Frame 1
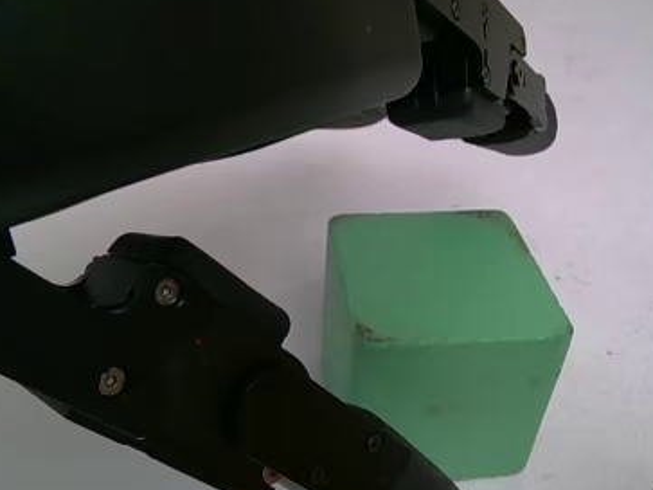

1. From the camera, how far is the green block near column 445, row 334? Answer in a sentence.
The depth is 13.6 centimeters.
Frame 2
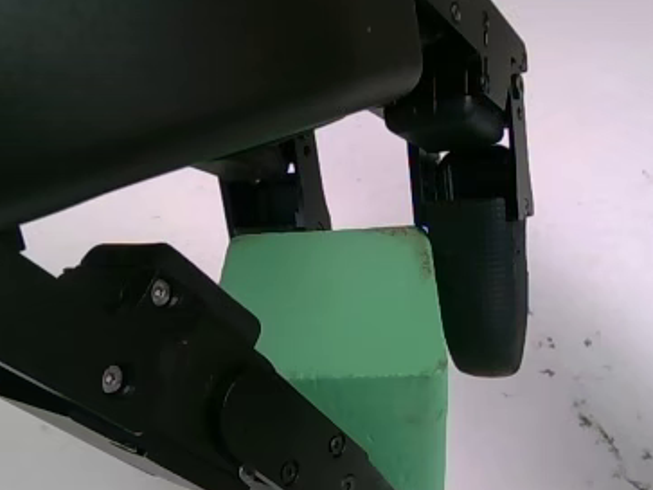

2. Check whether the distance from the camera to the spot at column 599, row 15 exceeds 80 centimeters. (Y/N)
N
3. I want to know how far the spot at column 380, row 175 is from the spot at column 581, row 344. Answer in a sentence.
The distance is about 15.7 centimeters.
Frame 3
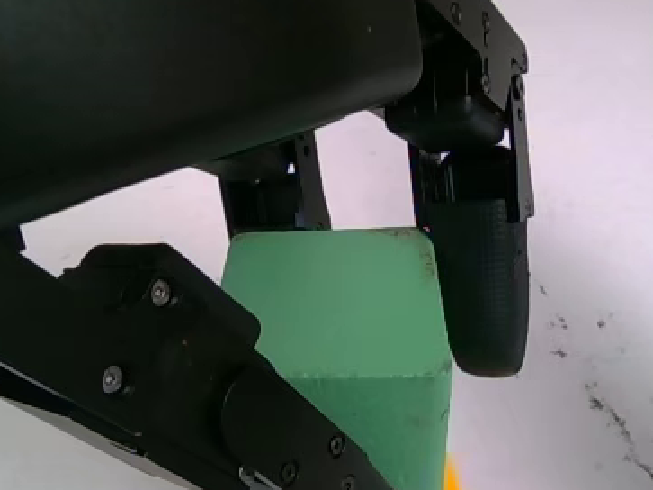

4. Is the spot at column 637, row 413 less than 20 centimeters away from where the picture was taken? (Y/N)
N
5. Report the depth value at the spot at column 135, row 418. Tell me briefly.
8.8 centimeters from the camera.
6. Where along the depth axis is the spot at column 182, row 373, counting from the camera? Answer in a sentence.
I'd estimate 9.3 centimeters.
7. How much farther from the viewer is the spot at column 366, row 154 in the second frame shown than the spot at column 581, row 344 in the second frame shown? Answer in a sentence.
It's 10.7 centimeters farther away.
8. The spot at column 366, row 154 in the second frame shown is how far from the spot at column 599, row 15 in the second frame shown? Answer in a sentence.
That's roughly 35.0 centimeters.
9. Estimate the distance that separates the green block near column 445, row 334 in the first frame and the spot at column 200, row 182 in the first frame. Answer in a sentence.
They're about 15.8 centimeters apart.
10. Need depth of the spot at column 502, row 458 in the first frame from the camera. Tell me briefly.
16.7 centimeters or so.
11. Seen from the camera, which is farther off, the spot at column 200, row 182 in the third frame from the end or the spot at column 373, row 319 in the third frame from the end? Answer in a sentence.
It's the spot at column 200, row 182 in the third frame from the end.
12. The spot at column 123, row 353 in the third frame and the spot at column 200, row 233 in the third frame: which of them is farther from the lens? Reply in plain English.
Farther: the spot at column 200, row 233 in the third frame
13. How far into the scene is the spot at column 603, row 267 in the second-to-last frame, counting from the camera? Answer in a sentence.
That's 37.8 centimeters.
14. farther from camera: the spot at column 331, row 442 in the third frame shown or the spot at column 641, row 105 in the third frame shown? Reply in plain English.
The spot at column 641, row 105 in the third frame shown, I'd say.
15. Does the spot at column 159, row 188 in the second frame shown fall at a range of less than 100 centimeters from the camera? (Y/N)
Y
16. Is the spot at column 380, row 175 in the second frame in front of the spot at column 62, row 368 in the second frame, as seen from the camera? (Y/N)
N
